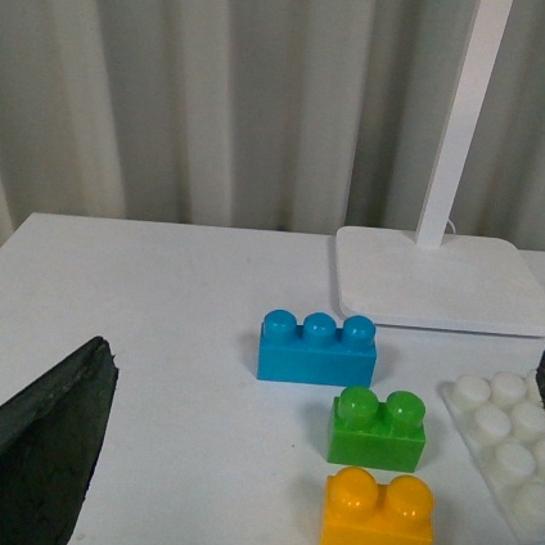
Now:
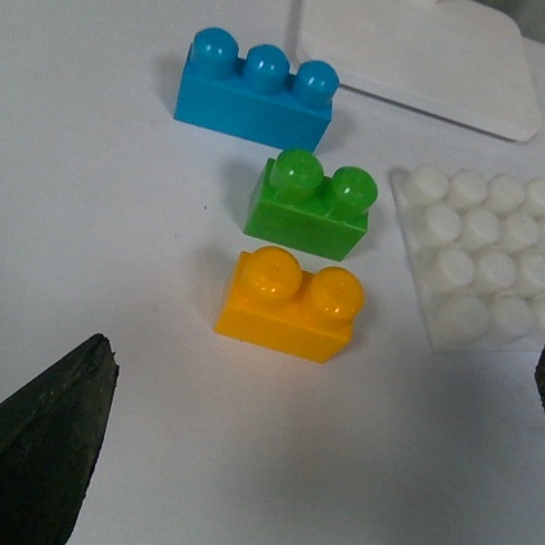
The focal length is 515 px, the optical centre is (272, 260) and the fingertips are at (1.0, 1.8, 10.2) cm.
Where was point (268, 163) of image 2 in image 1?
[334, 401]
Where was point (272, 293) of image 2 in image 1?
[357, 506]
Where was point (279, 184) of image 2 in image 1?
[346, 416]
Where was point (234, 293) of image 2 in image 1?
[328, 513]
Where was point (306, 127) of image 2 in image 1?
[359, 366]
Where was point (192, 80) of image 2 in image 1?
[266, 349]
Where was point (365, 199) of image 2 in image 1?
[416, 415]
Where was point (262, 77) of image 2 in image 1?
[318, 337]
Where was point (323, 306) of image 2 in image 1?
[401, 511]
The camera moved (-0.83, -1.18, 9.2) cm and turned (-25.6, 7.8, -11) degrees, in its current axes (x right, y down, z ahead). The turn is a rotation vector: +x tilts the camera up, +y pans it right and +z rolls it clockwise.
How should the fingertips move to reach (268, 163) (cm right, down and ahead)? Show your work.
Same point in image 1: (334, 401)
Lens distortion: small, but the parallax is too slight for a reliable depth
Estimated depth ≈ 28.8 cm
Right of the camera = (x - centre x) · depth / focal length = (268 - 272) · 28.8 / 515 = -0.2 cm
Down from the camera = (y - centre y) · depth / focal length = (163 - 260) · 28.8 / 515 = -5.4 cm
From the fingertips = (right, down, depth) - fingertips = (-0.2, -5.4, 28.8) - (1.0, 1.8, 10.2) = (-1.2, -7.2, 18.6) cm
Would closing now pinch that exact spot? no
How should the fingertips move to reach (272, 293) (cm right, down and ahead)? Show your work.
Same point in image 1: (357, 506)
Lens distortion: small, but the parallax is too slight for a reliable depth
Estimated depth ≈ 23.0 cm
Right of the camera = (x - centre x) · depth / focal length = (272 - 272) · 23.0 / 515 = 0.0 cm
Down from the camera = (y - centre y) · depth / focal length = (293 - 260) · 23.0 / 515 = 1.5 cm
From the fingertips = (right, down, depth) - fingertips = (0.0, 1.5, 23.0) - (1.0, 1.8, 10.2) = (-1.0, -0.3, 12.8) cm
Would closing now pinch that exact spot? no
